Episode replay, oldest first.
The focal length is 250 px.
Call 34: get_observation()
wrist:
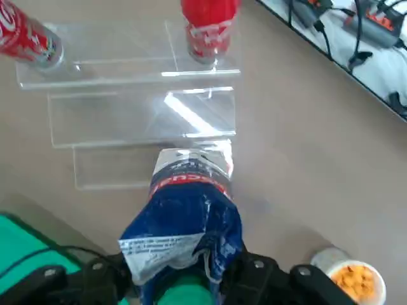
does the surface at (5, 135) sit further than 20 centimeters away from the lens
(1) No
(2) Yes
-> (2) Yes
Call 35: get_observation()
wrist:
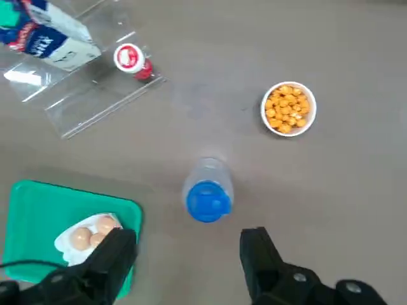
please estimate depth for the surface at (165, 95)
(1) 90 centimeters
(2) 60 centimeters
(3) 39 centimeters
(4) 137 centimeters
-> (2) 60 centimeters
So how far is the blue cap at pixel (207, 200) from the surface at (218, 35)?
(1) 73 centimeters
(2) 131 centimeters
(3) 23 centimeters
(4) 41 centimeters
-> (4) 41 centimeters
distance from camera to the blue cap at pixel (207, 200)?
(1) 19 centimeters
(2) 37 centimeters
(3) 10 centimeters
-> (2) 37 centimeters
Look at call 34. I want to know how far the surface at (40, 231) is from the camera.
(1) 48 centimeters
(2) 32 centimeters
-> (1) 48 centimeters
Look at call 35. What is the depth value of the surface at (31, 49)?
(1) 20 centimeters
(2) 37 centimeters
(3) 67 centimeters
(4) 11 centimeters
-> (2) 37 centimeters
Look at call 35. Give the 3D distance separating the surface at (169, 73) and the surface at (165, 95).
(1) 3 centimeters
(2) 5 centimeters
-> (2) 5 centimeters
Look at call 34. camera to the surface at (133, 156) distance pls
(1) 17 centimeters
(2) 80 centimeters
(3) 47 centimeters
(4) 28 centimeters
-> (3) 47 centimeters
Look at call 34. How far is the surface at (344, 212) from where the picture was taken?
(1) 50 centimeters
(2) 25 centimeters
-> (1) 50 centimeters
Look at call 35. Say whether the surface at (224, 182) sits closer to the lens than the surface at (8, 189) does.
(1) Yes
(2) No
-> (1) Yes
